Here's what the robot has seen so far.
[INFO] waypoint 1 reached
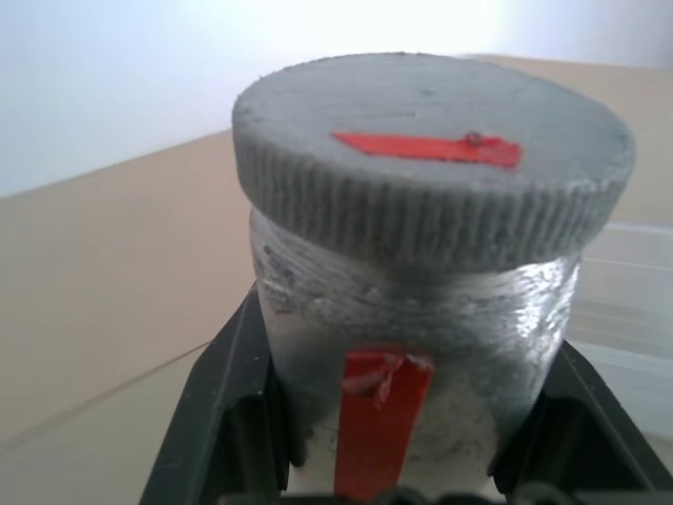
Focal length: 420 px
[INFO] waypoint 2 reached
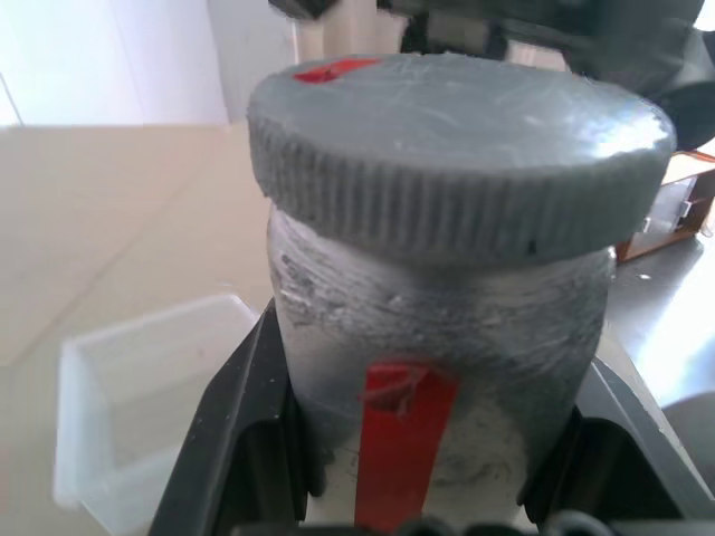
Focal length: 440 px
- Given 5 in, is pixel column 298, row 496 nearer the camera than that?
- Yes.
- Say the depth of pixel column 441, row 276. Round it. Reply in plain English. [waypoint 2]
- Depth: 2 in.
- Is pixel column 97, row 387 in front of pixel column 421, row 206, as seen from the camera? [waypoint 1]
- No.
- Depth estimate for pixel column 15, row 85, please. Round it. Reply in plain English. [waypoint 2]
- Close to 31 in.
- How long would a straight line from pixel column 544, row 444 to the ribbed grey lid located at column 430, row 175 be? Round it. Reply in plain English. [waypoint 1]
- It comes to 2 in.
